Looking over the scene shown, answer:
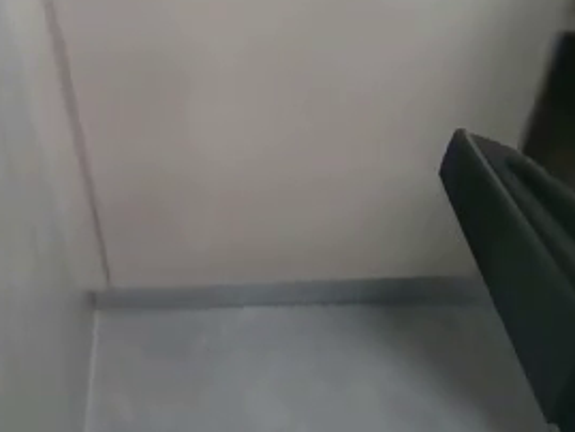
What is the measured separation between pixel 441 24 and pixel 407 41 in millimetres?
28

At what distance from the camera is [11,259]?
500 mm

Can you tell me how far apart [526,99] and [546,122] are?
0.039m

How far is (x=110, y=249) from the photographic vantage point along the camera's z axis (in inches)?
28.74

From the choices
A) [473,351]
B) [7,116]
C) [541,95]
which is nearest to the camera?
[7,116]

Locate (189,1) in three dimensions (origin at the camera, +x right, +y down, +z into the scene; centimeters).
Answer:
(-7.6, -16.7, 53.2)

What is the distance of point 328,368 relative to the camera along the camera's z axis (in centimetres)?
86.1

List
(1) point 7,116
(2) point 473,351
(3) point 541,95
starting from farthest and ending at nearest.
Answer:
(2) point 473,351 > (3) point 541,95 > (1) point 7,116

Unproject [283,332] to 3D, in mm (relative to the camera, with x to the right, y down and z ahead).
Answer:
(-10, 144, 887)

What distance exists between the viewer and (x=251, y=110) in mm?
618

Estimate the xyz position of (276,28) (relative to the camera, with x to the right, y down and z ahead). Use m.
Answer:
(-0.010, -0.149, 0.561)

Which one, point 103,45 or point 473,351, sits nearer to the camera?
point 103,45

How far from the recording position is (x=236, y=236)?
2.414ft

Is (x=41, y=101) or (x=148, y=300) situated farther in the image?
(x=148, y=300)

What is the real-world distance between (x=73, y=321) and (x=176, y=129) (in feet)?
0.850

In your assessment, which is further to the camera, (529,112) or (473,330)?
(473,330)

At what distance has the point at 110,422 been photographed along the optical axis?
30.70 inches

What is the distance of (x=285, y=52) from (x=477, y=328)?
49.3 centimetres

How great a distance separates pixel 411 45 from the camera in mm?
594

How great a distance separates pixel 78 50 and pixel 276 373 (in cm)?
46.6

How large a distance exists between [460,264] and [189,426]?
34.8 centimetres

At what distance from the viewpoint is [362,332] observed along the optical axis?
0.902m

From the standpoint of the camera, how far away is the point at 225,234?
73.1 cm
